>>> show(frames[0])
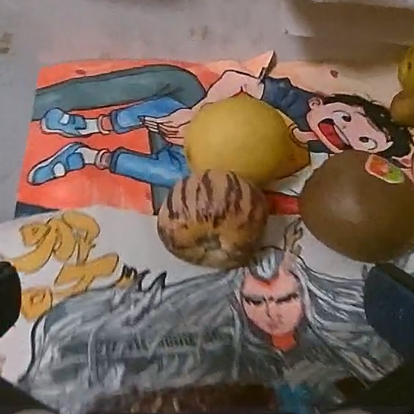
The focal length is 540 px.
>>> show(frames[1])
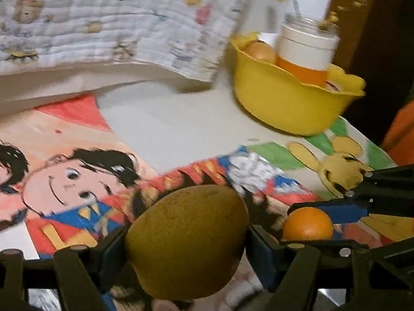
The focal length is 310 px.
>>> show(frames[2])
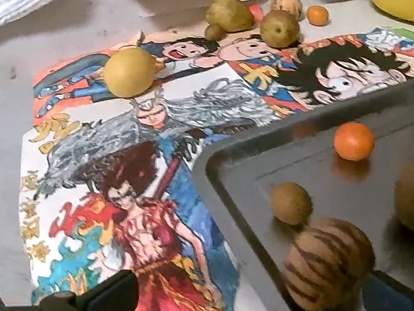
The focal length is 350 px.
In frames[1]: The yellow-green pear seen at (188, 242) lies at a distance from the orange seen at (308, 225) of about 3.9 inches.
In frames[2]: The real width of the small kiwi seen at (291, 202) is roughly 1.2 inches.
